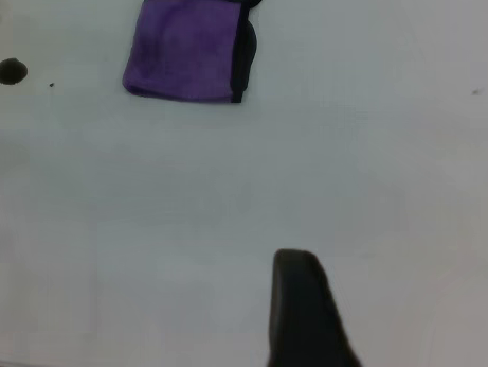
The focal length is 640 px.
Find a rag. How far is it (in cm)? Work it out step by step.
Location: (191, 45)
Opposite edges: (136, 25), (255, 48)
Size in the image = sqrt((255 - 136)**2 + (48 - 25)**2) = 121 px
Actual size ~ 11.5 cm
Depth = focal length * actual size / size in the image = 640 * 11.5 / 121 = 60.8 cm
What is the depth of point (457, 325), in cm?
45.4
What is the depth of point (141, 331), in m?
0.468
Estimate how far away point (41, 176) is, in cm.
54.2
